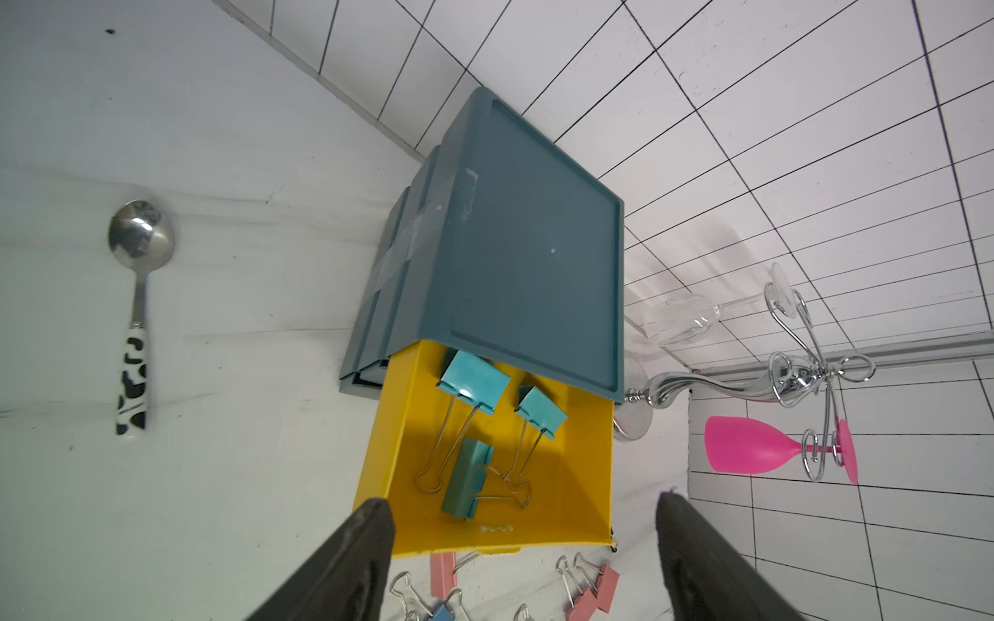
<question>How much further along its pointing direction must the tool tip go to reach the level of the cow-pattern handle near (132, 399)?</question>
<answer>5.7 inches</answer>
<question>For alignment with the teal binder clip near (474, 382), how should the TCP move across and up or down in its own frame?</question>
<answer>left 1.2 inches, then down 3.1 inches</answer>
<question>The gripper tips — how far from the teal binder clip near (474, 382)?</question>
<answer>6.9 inches</answer>
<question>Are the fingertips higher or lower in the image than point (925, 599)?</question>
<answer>higher</answer>
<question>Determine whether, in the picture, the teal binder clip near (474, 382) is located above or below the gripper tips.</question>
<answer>above</answer>
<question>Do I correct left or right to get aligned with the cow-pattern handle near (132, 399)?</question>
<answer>left</answer>
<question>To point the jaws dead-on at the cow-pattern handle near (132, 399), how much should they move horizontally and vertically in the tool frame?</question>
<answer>left 11.4 inches, then down 3.4 inches</answer>
